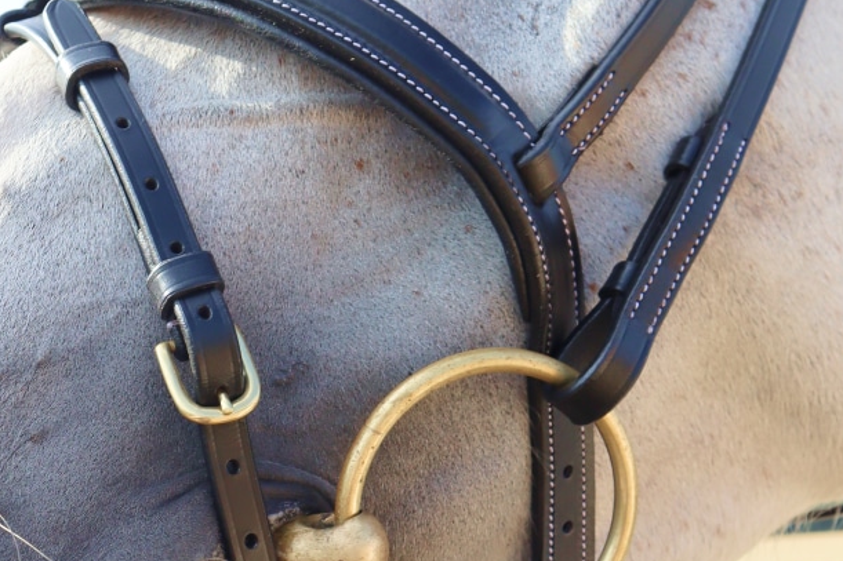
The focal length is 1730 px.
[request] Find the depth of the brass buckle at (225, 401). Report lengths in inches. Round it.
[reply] 16 inches
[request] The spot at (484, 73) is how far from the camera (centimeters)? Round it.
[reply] 43 centimeters
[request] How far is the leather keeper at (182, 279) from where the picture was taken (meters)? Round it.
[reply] 0.40 meters
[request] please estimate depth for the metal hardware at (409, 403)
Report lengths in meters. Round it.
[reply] 0.41 meters
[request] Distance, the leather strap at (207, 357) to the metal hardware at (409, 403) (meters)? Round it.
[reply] 0.05 meters
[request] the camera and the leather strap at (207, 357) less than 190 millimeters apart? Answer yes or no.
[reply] no
